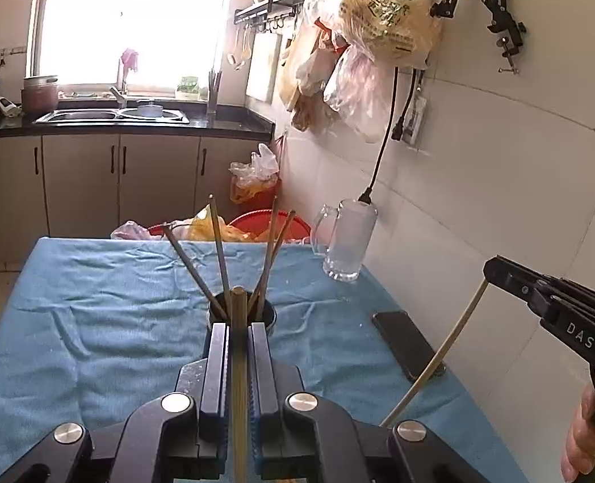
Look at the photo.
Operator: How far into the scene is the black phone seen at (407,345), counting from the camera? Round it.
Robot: 56 centimetres, roughly.
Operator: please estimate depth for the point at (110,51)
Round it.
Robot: Roughly 163 centimetres from the viewpoint.
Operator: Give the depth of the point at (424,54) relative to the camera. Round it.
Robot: Estimated at 66 centimetres.
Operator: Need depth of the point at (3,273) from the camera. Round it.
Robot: About 134 centimetres from the camera.
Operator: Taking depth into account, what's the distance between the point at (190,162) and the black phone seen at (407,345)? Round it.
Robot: It's about 130 centimetres.
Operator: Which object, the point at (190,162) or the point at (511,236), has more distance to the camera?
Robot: The point at (190,162) is farther.
